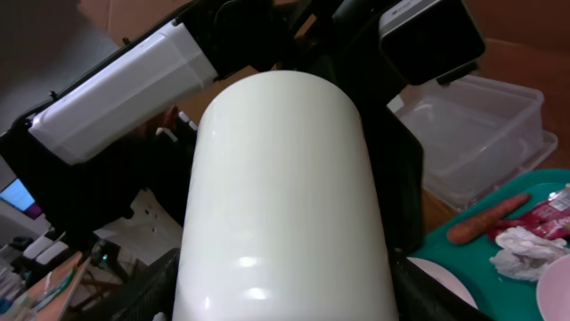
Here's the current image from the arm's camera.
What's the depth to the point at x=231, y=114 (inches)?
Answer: 3.7 inches
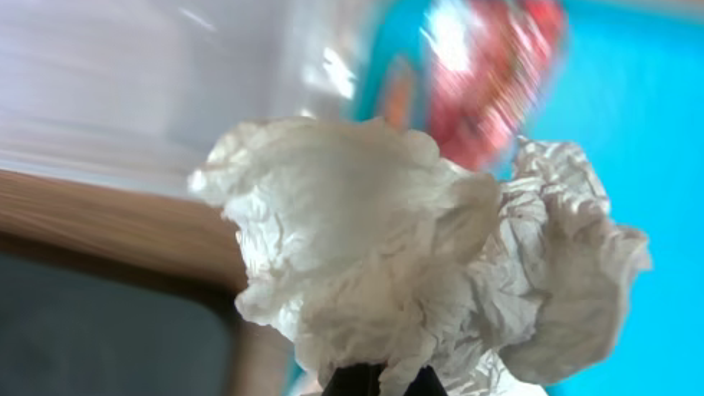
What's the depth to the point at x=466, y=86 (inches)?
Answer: 10.8 inches
